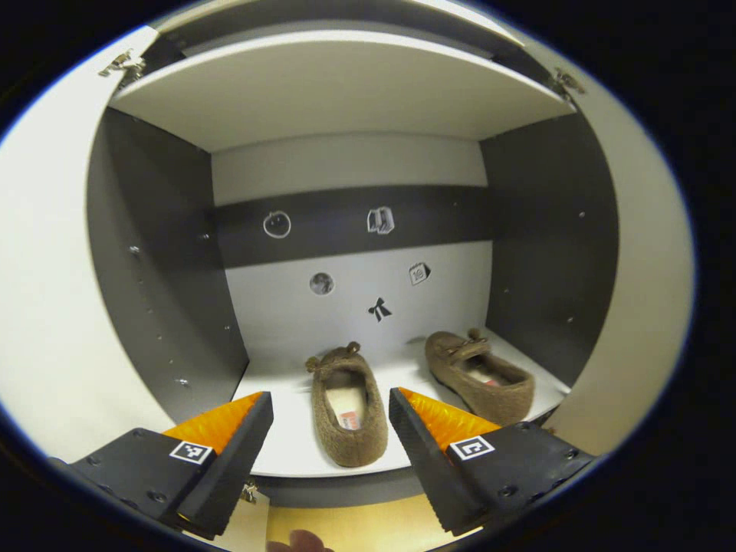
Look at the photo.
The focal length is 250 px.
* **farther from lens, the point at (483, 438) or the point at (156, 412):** The point at (156, 412)
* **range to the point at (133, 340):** 118 millimeters
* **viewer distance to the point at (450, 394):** 302 millimeters
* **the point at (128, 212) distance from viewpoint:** 125 millimeters
